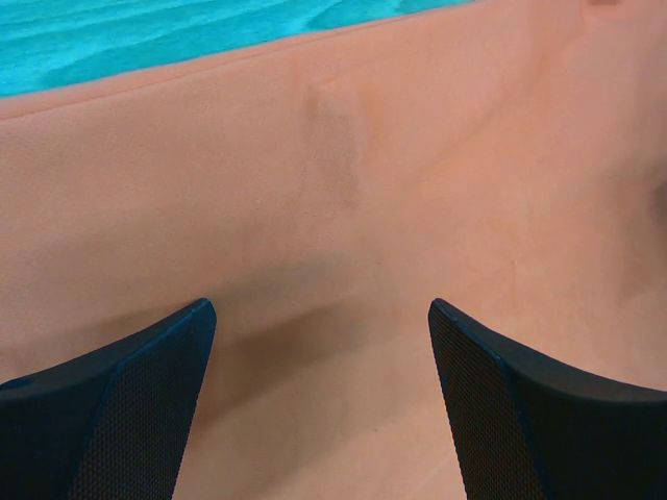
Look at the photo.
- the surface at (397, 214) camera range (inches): 7.2
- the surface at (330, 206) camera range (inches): 6.7
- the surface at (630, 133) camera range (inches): 9.7
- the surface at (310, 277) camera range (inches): 6.6
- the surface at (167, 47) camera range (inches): 5.6
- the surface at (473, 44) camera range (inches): 7.7
